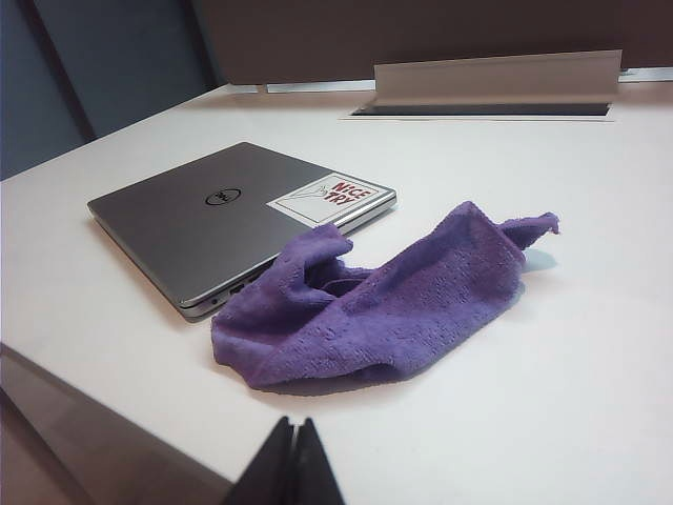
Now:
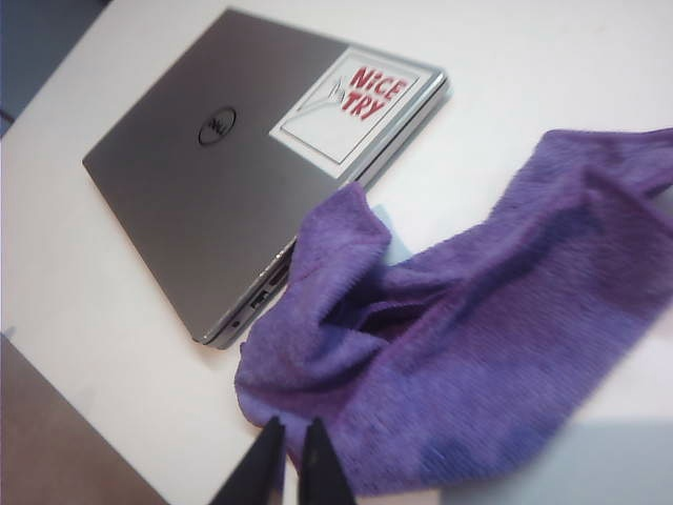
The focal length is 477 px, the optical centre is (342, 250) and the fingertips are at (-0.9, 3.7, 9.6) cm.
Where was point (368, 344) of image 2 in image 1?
[327, 296]
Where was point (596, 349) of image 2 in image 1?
[467, 316]
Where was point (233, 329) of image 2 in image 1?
[211, 306]
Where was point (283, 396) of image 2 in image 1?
[248, 334]
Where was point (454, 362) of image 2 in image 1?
[381, 314]
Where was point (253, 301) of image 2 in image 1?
[232, 289]
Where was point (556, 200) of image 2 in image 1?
[452, 222]
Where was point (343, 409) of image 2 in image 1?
[301, 328]
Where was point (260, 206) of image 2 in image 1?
[251, 238]
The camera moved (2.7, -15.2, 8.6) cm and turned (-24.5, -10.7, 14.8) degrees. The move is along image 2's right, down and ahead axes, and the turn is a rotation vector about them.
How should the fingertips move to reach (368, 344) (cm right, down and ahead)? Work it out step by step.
In image 1: (327, 296)
Lens distortion: small
With the camera's turn undone = (327, 296) rotated by (24.5, 10.7, -14.8) degrees = (404, 77)
Disparity in y = 77 - 344 = -267 px
Pixels from centre = 77 - 250 = -173 px
Depth = (focal length × move down - pixels from centre × move ahead) / disparity = (477 × (-15.2) - (-173) × 8.6) / (-267) = (-7250.4 - (-1487.8)) / (-267) = -5762.6 / (-267) = 21.6 cm
Right of the camera = (x - centre x) × depth / focal length = (368 - 342) × 21.6 / 477 = 1.2 cm
Down from the camera = (y - centre y) × depth / focal length = (344 - 250) × 21.6 / 477 = 4.3 cm
Offset = (right, down, depth) - fingertips = (1.2, 4.3, 21.6) - (-0.9, 3.7, 9.6) = (2.1, 0.6, 12.0) cm
Is that point where the fingertips would close? no
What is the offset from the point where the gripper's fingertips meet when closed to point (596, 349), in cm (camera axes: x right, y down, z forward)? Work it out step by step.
In image 1: (467, 316)
Lens distortion: small
With the camera's turn undone = (467, 316) rotated by (24.5, 10.7, -14.8) degrees = (564, 54)
Disparity in y = 54 - 349 = -295 px
Pixels from centre = 54 - 250 = -196 px
Depth = (focal length × move down - pixels from centre × move ahead) / disparity = (477 × (-15.2) - (-196) × 8.6) / (-295) = (-7250.4 - (-1685.6)) / (-295) = -5564.8 / (-295) = 18.9 cm
Right of the camera = (x - centre x) × depth / focal length = (596 - 342) × 18.9 / 477 = 10.1 cm
Down from the camera = (y - centre y) × depth / focal length = (349 - 250) × 18.9 / 477 = 3.9 cm
Offset = (right, down, depth) - fingertips = (10.1, 3.9, 18.9) - (-0.9, 3.7, 9.6) = (11.0, 0.2, 9.3) cm
Is that point where the fingertips would close? no
